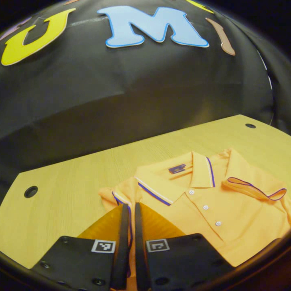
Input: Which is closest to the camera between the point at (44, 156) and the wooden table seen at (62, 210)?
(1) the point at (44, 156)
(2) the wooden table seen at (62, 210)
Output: 2
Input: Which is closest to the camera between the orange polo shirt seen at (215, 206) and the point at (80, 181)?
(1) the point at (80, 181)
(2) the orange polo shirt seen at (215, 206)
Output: 2
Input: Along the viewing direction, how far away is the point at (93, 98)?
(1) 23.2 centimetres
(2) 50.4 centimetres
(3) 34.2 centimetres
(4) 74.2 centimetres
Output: 3
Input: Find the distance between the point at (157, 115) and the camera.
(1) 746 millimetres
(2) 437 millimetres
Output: 2
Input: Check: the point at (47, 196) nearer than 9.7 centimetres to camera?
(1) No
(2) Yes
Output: 1
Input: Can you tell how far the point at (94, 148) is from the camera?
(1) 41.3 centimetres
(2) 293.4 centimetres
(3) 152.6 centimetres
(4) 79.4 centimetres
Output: 1
